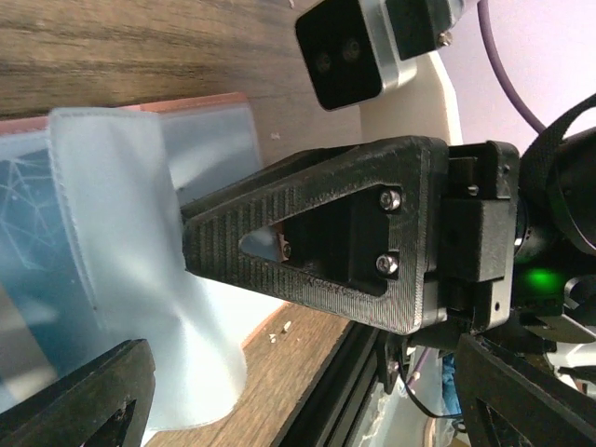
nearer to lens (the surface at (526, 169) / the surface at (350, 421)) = the surface at (526, 169)
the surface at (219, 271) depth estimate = 10 centimetres
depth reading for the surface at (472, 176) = 12 centimetres
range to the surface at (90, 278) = 10 centimetres
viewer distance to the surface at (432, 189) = 12 centimetres
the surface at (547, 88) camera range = 55 centimetres
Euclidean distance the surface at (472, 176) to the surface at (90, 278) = 12 centimetres
